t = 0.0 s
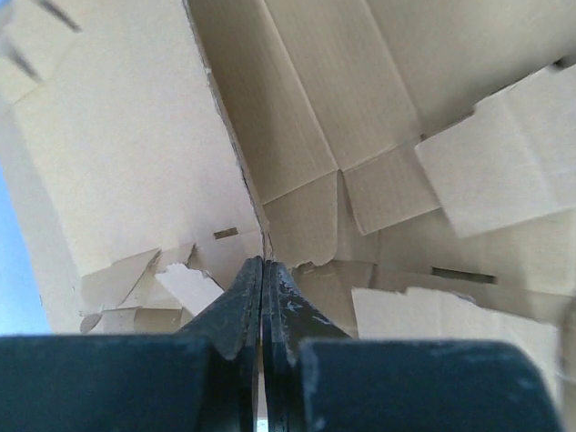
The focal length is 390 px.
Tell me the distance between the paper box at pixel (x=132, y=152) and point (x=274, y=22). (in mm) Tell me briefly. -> About 142 mm.
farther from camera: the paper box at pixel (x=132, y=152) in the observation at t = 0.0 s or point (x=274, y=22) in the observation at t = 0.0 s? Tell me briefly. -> The paper box at pixel (x=132, y=152) in the observation at t = 0.0 s.
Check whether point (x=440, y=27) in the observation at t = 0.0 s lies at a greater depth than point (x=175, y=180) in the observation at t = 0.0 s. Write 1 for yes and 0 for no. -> 0
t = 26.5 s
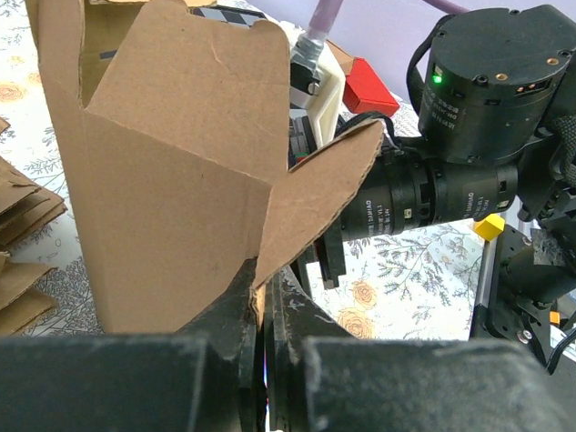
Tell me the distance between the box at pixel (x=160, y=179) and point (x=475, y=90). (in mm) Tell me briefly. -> Estimated: 136 mm.
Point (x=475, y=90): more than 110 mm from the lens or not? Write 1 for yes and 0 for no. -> 1
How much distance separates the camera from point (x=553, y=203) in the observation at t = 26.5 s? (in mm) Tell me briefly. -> 226 mm.
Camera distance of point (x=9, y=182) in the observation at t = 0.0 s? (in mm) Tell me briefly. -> 395 mm from the camera.
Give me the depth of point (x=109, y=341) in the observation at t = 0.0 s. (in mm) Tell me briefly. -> The depth is 32 mm.
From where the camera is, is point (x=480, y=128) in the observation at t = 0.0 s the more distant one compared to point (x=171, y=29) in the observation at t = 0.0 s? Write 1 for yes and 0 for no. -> 0
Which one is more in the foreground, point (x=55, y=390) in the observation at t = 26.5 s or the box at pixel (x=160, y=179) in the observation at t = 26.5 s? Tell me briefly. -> Going with point (x=55, y=390) in the observation at t = 26.5 s.
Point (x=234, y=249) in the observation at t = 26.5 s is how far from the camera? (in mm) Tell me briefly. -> Somewhere near 145 mm.
